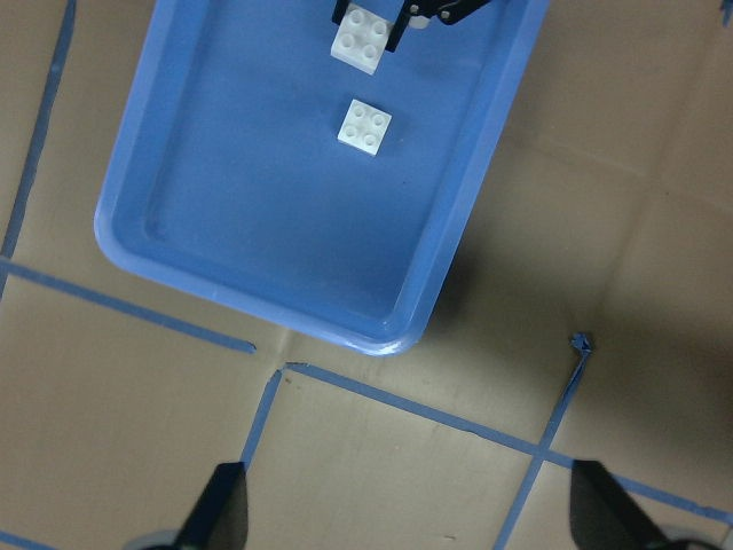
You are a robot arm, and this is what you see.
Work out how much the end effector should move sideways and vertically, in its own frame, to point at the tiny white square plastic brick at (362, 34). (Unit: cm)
1.8 centimeters left / 20.6 centimeters up
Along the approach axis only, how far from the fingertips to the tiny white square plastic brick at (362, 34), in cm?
approx. 24.0 centimeters
